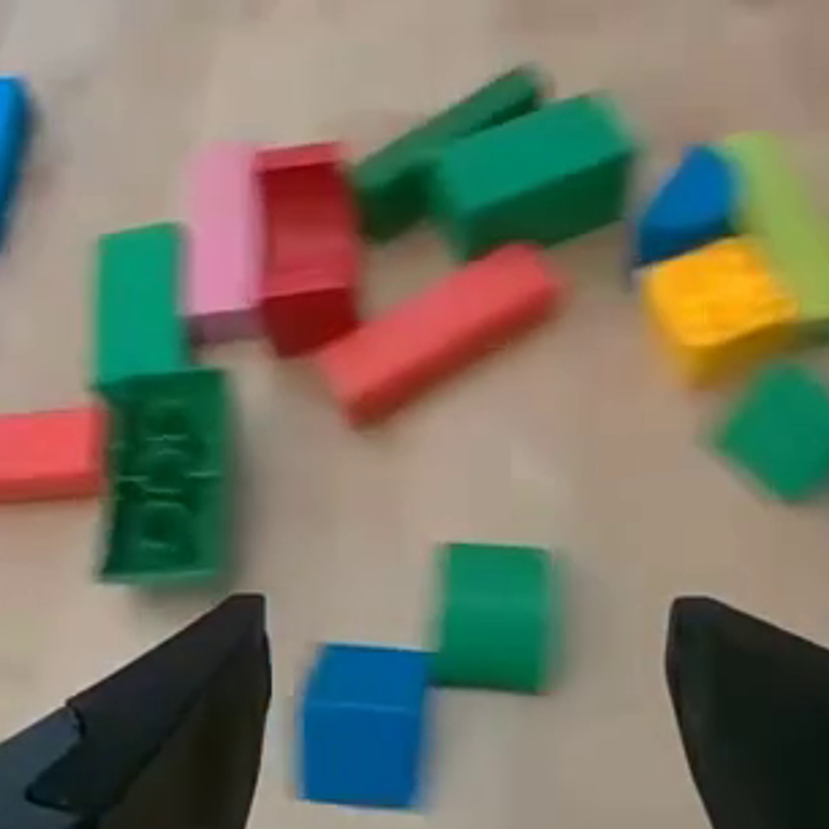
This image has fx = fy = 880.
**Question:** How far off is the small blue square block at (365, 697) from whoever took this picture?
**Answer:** 21.3cm.

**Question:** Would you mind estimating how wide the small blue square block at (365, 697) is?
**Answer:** 3.0cm.

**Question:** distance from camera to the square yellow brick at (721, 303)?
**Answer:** 24.9cm.

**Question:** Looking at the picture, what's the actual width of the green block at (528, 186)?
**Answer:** 3.9cm.

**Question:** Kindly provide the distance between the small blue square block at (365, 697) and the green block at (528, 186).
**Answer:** 15.9cm.

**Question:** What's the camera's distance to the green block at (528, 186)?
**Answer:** 26.6cm.

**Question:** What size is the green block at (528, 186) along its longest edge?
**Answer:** 6.3cm.

